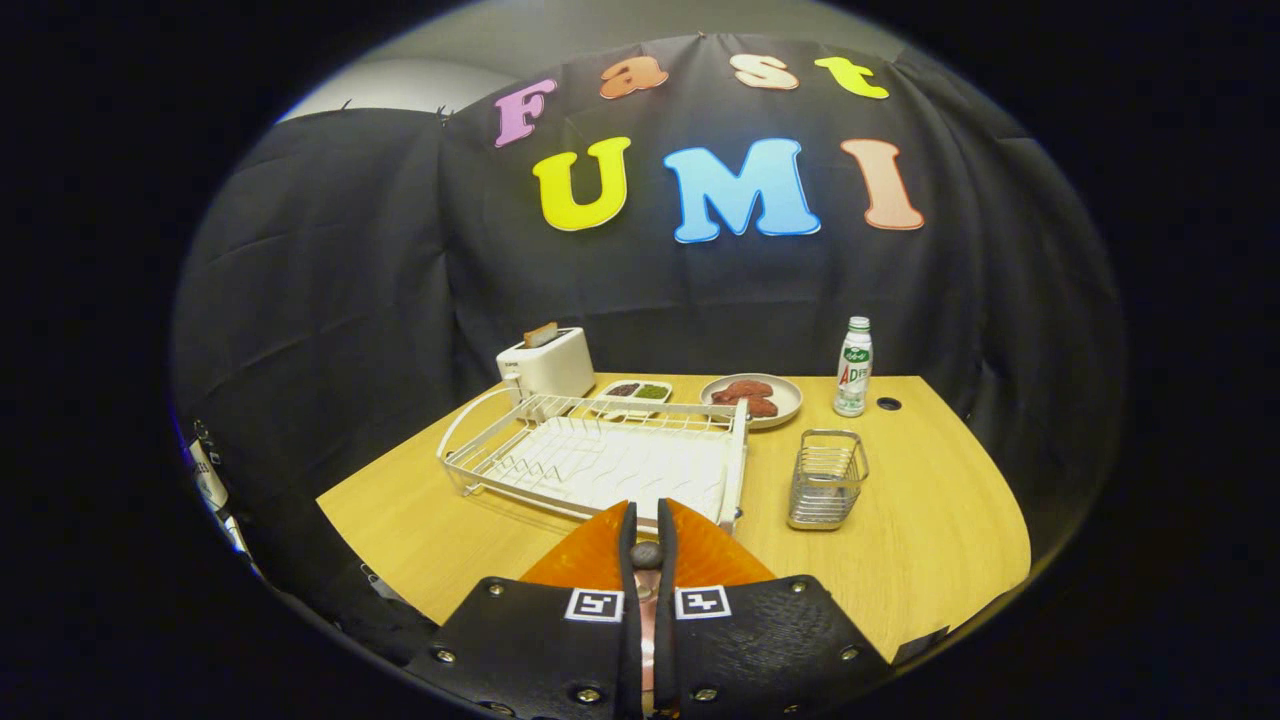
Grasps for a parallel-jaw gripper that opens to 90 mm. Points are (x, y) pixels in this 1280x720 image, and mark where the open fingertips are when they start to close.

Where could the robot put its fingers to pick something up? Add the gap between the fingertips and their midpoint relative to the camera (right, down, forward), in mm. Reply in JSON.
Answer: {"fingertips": [[789, 460], [860, 464]], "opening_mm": 90, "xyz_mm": [207, 120, 328]}

